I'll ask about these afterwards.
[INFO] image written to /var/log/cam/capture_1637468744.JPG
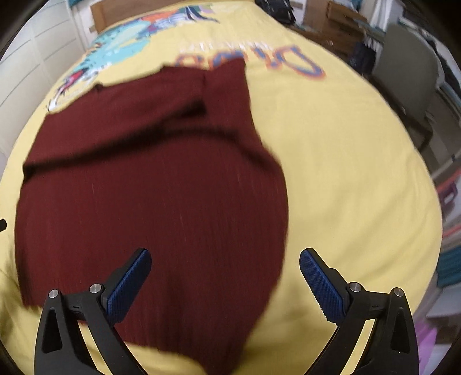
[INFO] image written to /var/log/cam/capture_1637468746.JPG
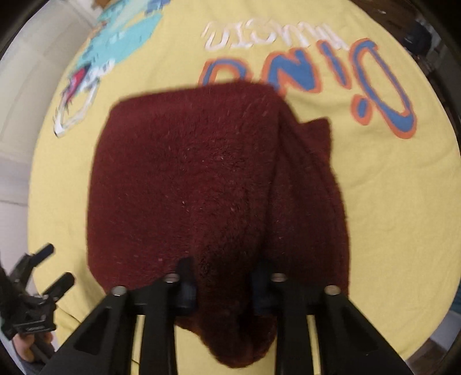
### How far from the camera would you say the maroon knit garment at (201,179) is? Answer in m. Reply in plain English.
The maroon knit garment at (201,179) sits about 0.120 metres away.

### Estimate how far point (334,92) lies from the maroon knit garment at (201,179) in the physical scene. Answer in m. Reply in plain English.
0.206 metres or so.

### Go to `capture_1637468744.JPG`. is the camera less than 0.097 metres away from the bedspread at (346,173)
No

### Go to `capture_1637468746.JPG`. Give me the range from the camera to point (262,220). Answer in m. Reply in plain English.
The depth is 0.110 metres.

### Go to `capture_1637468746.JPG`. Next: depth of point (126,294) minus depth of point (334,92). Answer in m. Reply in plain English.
Roughly -0.107 metres.

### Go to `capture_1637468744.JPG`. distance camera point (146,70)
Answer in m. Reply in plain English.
0.311 metres, roughly.

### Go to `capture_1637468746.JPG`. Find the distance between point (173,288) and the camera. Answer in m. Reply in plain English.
Roughly 0.074 metres.

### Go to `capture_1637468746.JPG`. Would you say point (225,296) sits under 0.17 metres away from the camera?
Yes

